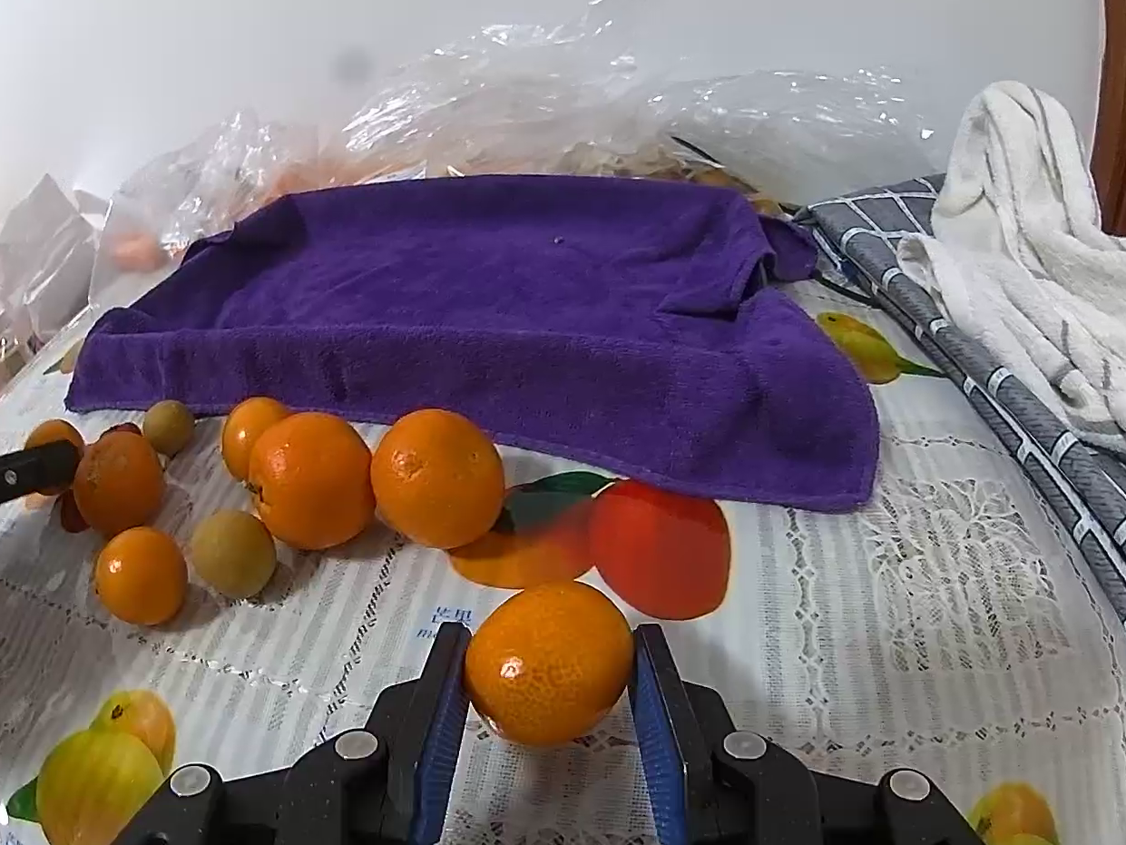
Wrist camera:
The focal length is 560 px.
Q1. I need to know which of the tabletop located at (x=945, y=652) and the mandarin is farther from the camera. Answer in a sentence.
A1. Out of the tabletop and the mandarin, the one further from the camera is the tabletop.

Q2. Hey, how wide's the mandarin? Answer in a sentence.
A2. The mandarin is approximately 3.4 centimeters in width.

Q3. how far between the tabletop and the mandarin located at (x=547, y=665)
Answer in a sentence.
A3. A string stretched from the tabletop to the mandarin would measure 11.9 centimeters.

